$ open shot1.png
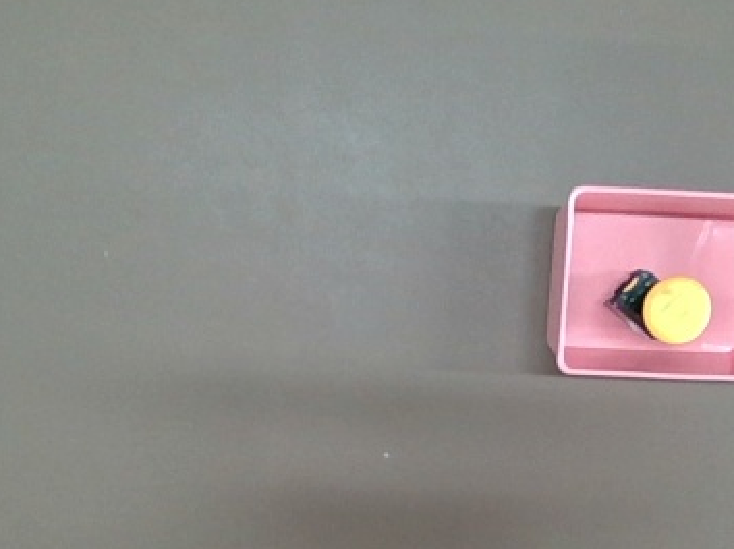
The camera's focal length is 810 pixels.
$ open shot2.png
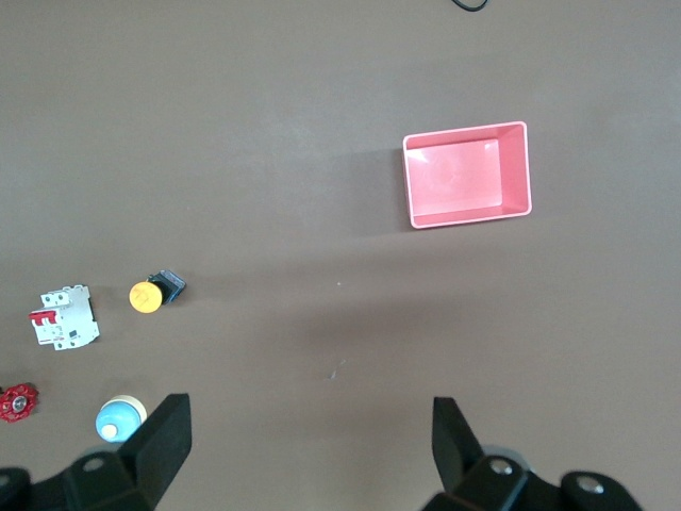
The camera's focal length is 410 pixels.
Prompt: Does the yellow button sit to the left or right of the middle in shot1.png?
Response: right

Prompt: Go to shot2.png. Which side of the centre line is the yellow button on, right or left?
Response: left

